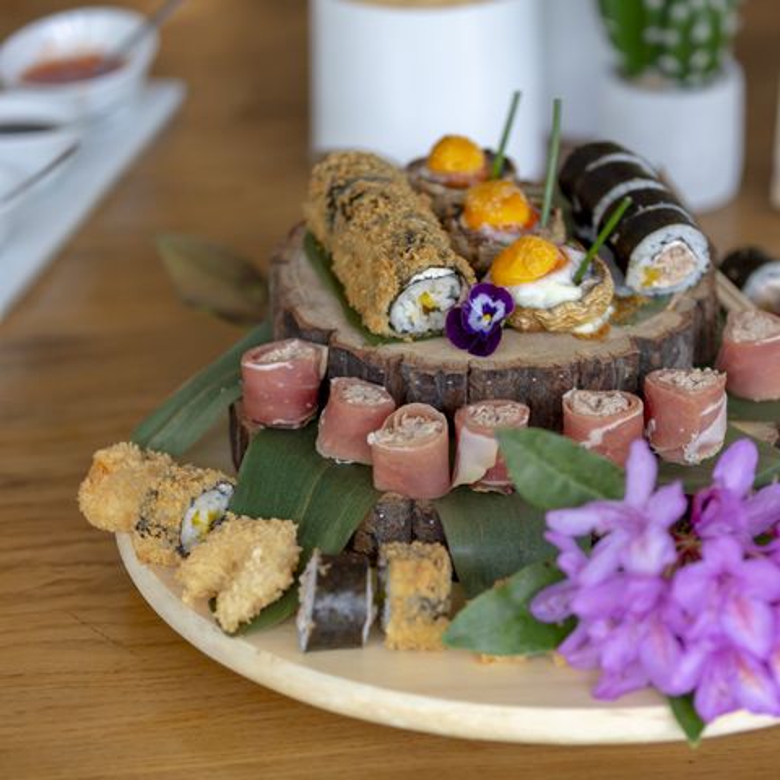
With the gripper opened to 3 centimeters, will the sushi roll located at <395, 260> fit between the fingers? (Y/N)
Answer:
N
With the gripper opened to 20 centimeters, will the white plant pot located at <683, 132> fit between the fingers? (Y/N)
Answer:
Y
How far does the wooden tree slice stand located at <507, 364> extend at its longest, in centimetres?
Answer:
19.0 centimeters
